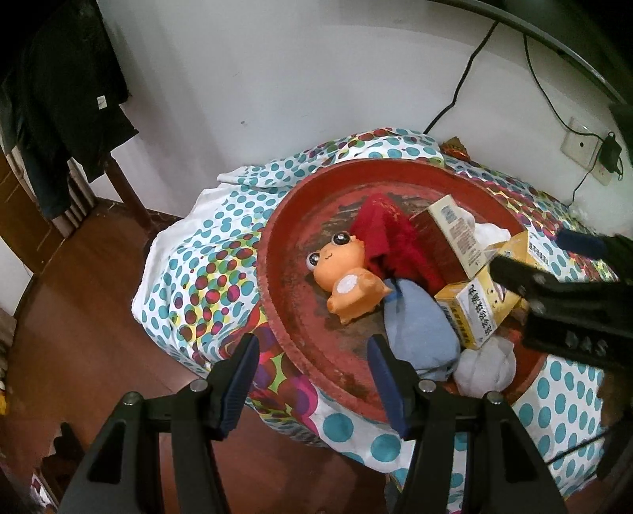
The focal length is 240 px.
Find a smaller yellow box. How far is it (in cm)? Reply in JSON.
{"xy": [475, 306], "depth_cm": 15.0}
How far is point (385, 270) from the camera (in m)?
0.197
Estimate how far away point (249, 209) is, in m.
0.527
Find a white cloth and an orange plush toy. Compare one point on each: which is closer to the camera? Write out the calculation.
White cloth: at (489, 368), depth ≈ 13.5 cm
Orange plush toy: at (357, 290), depth ≈ 17.8 cm
Comparison: 13.5 < 17.8
Answer: white cloth
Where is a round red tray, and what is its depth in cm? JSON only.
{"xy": [328, 350], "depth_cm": 19.8}
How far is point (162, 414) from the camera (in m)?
0.061
